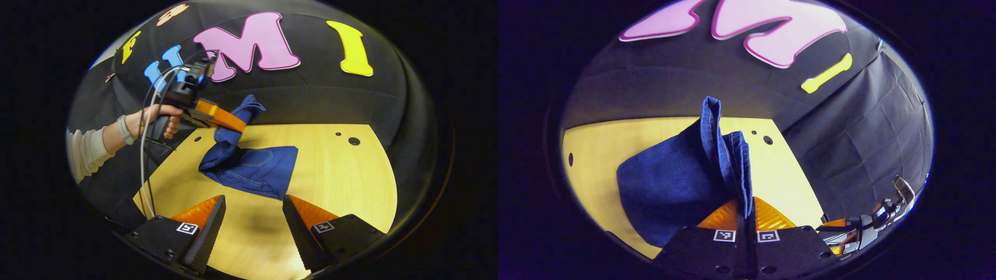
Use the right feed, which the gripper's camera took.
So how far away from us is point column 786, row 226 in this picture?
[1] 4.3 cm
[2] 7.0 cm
2
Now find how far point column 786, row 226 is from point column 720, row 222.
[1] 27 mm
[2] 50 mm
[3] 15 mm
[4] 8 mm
2
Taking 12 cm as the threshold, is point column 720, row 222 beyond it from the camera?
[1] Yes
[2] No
2
